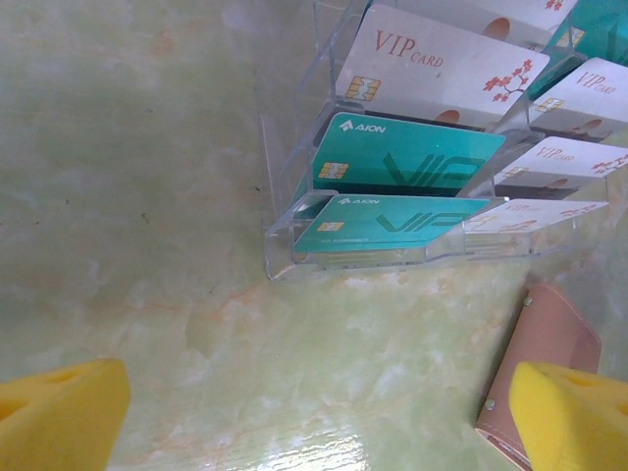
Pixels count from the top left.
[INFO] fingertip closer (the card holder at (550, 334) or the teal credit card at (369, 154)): The teal credit card.
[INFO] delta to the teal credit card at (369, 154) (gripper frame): 0.7 inches right, 1.1 inches up, 3.0 inches forward.
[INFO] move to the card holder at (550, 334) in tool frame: 5.8 inches right, 3.9 inches down, 4.5 inches forward.
